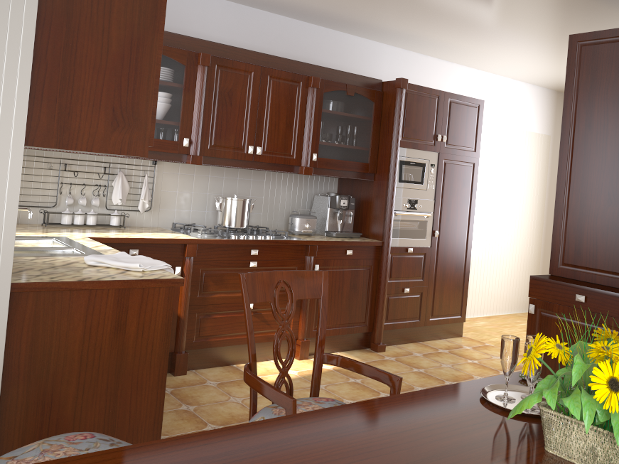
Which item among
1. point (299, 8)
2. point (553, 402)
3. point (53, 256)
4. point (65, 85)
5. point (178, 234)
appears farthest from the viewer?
point (299, 8)

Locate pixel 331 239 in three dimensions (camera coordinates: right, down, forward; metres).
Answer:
(0.16, 0.05, 4.46)

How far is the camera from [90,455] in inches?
41.9

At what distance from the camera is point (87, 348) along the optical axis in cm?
225

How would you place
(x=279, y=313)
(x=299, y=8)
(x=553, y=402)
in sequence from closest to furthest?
(x=553, y=402), (x=279, y=313), (x=299, y=8)

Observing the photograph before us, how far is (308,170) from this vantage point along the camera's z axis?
14.2ft

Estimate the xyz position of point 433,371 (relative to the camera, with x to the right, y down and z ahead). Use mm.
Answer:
(843, 941, 4347)

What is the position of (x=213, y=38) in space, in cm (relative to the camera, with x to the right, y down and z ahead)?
(-68, -137, 434)

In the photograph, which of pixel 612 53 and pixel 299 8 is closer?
pixel 612 53

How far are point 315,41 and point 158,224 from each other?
6.17ft

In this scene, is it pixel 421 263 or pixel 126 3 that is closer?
pixel 126 3

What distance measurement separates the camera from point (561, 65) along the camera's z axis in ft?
17.9

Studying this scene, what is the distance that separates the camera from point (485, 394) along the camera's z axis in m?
1.53

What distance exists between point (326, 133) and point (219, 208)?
940 millimetres

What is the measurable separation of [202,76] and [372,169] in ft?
5.09

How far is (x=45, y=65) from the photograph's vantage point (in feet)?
6.74

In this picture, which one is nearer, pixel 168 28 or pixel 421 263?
pixel 168 28

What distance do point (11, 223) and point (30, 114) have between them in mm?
362

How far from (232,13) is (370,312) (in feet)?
7.91

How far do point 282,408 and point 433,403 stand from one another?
0.51 metres

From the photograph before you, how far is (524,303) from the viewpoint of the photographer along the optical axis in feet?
22.5

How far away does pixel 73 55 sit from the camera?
2100 millimetres

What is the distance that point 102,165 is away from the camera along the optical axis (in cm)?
401
